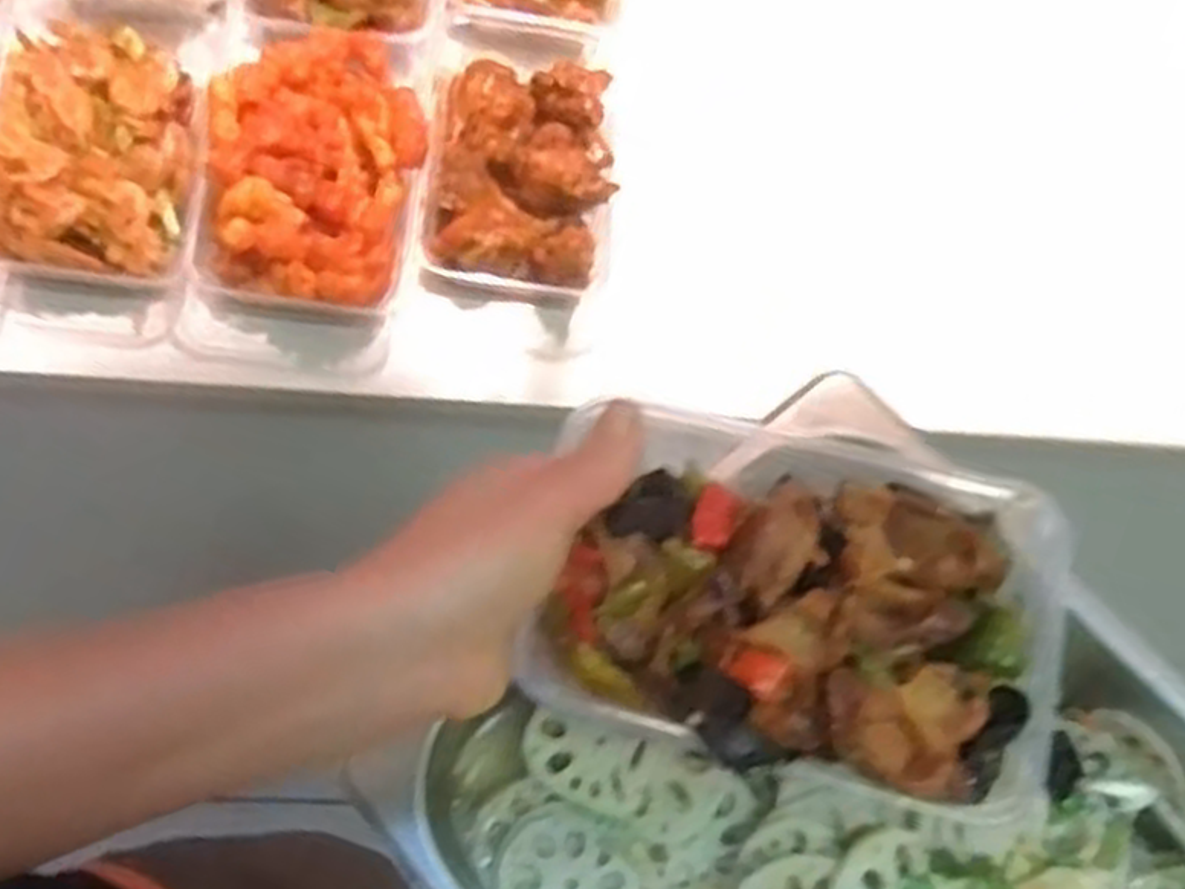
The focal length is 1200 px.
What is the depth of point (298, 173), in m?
0.595
